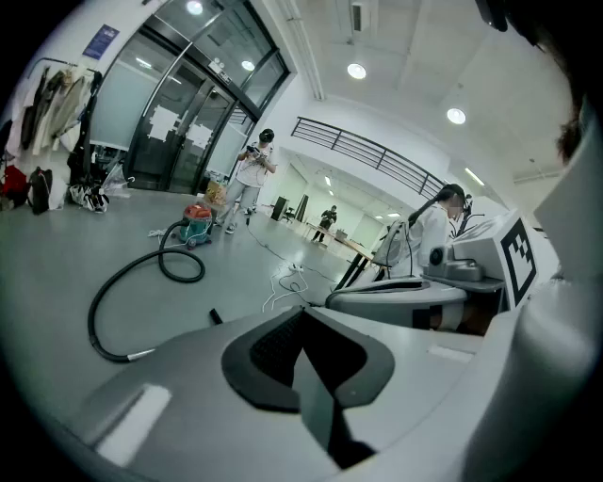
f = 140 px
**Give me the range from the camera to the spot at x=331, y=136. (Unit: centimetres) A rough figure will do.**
401cm

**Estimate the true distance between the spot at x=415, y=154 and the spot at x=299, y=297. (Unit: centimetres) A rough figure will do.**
514cm

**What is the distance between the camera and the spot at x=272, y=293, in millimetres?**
1378mm

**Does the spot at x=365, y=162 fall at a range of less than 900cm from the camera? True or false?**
True

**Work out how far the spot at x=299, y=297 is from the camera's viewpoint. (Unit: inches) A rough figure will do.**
59in

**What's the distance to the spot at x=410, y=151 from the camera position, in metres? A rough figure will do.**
3.33m

